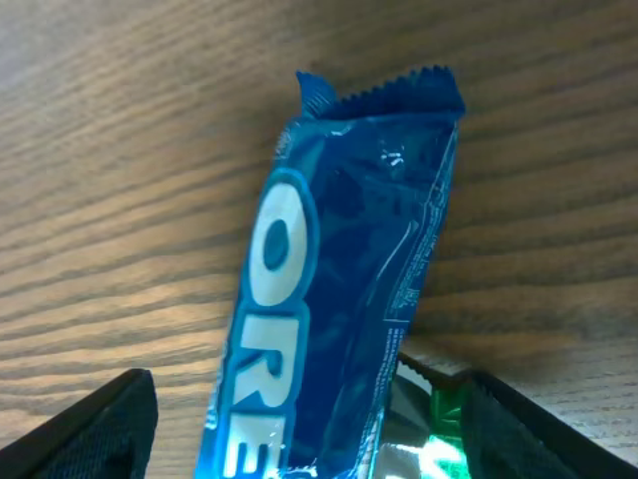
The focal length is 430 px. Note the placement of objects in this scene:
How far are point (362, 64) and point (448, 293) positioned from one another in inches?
2.98

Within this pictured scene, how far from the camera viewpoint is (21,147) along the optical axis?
17.3 cm

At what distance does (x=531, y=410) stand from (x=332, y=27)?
12.1cm

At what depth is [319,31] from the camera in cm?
14.0

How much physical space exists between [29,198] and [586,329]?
8.00 inches

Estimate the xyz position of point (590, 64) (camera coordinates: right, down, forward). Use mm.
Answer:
(75, -48, 120)

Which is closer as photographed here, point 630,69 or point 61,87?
point 630,69

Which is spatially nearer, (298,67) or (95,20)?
(298,67)

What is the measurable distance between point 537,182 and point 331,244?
0.218ft

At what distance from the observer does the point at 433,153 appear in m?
0.098

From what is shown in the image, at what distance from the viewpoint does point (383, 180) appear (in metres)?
0.098

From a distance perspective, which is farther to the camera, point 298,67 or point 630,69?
point 298,67

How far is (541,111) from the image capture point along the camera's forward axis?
0.405ft

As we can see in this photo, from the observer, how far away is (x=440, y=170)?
100 millimetres

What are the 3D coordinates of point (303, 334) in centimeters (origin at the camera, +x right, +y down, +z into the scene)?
(-0.4, 2.2, 9.9)

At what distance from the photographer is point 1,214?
0.176 meters

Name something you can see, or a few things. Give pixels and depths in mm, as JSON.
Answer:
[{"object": "Oreo packet", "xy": [340, 266], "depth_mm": 98}]

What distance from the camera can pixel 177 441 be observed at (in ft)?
0.507
